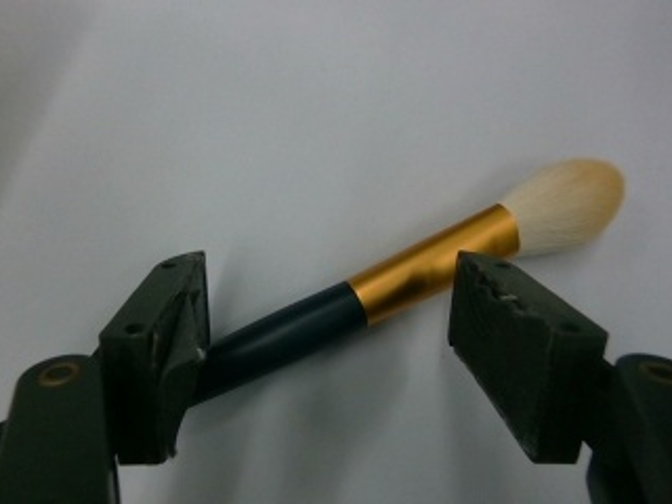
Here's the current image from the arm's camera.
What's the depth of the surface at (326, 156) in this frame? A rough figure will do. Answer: 13 cm.
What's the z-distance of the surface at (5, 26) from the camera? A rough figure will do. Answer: 13 cm.
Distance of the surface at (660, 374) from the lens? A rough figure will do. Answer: 7 cm.
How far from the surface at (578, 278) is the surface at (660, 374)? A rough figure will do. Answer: 7 cm.
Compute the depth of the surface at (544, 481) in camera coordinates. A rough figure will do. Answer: 12 cm.
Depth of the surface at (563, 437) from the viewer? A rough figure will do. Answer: 7 cm.
